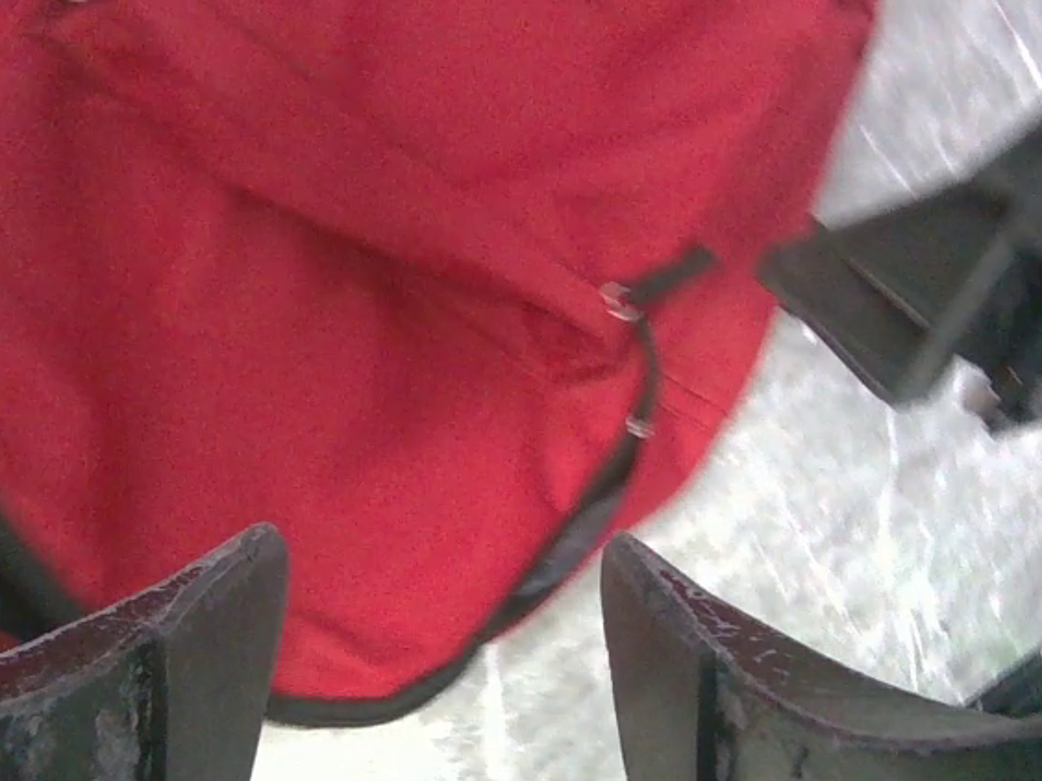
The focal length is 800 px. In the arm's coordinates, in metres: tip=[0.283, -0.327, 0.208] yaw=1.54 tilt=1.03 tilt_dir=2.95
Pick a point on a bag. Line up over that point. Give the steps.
Bag: at (248, 317)
Where the gripper would land: (349, 544)
Gap right in the image ~ -0.039 m
Gap up in the image ~ 0.087 m
Image right, in the arm's axes = (cos(yaw), sin(yaw)) = (cos(1.54), sin(1.54)) = (0.031, 1.000)
Image up, in the arm's axes = (-sin(yaw), cos(yaw)) = (-1.000, 0.031)
Move = gap right * image right + gap up * image up = -0.039 * (0.031, 1.000) + 0.087 * (-1.000, 0.031) = (-0.088, -0.036) m
Goal = tip + move = (0.283, -0.327) + (-0.088, -0.036) = (0.195, -0.363) m
Distance to move = sqrt((-0.088)**2 + (-0.036)**2) = 0.095 m
Lined up before the move (within 0.02 m)? 0.095 >= 0.02, so no
